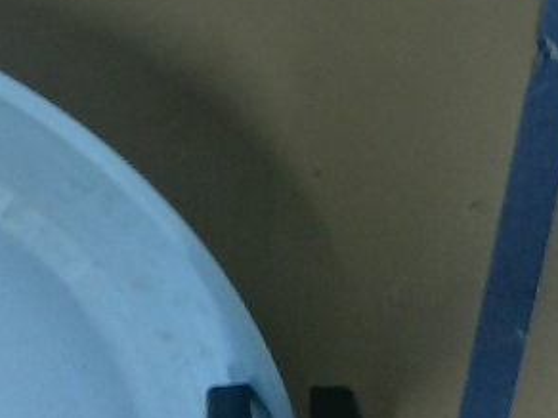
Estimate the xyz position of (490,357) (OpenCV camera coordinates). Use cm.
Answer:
(4.0, 2.8, 17.5)

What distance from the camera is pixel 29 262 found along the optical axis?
0.163 metres

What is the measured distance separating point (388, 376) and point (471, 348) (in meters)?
0.016

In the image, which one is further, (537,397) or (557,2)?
(537,397)

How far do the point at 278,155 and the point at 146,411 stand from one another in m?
0.057

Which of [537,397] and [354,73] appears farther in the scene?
[537,397]

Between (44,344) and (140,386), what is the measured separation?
2.0 cm

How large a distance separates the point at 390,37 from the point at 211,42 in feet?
0.103

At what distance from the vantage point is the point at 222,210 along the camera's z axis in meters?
0.161

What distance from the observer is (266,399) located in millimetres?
156

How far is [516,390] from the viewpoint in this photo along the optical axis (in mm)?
177

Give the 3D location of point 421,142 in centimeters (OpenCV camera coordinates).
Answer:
(2.5, -1.2, 16.1)

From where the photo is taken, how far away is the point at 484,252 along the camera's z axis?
0.168m

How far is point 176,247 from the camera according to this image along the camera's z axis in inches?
6.25

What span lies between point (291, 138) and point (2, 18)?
0.179 feet

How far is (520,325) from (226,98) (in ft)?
0.231

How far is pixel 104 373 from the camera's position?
0.563 ft

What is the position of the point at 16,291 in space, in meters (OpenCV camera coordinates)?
(-0.049, 0.015, 0.165)

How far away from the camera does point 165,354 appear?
0.169 metres

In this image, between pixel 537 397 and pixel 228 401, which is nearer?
pixel 228 401

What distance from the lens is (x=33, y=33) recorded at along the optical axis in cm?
14.9
